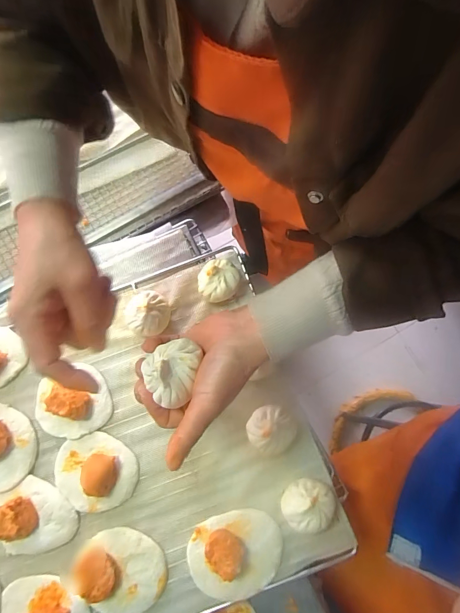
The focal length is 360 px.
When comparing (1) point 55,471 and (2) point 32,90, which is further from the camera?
(1) point 55,471

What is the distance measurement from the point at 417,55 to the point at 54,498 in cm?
50.4

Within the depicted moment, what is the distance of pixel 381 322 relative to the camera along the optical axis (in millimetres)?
279

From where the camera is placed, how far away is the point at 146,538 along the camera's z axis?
0.402m

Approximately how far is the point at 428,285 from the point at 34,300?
0.913 feet

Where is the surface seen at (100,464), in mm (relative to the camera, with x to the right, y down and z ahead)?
(-147, 179, 408)

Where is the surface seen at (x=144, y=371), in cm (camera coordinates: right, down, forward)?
(-6.9, 5.2, 29.1)

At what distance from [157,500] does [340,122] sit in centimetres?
41.4

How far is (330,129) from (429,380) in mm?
1144

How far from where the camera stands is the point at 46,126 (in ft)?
0.915

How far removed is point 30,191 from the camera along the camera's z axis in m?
0.272

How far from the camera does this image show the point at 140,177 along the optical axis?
0.557 metres

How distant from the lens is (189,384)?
0.289 m

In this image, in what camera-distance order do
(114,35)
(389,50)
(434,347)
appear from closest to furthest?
1. (389,50)
2. (114,35)
3. (434,347)

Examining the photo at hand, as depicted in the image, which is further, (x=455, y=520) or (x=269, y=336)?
(x=455, y=520)

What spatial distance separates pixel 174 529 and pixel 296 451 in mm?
162

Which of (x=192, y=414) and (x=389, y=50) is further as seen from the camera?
(x=192, y=414)

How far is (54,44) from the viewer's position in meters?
0.273

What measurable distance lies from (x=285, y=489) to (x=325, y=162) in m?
0.352

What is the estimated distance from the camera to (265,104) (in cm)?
21.2

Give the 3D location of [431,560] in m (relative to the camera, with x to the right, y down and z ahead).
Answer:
(0.255, 0.322, 0.454)

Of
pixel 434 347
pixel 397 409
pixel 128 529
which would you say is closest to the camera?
pixel 128 529

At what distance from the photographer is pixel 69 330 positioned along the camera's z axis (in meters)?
0.273
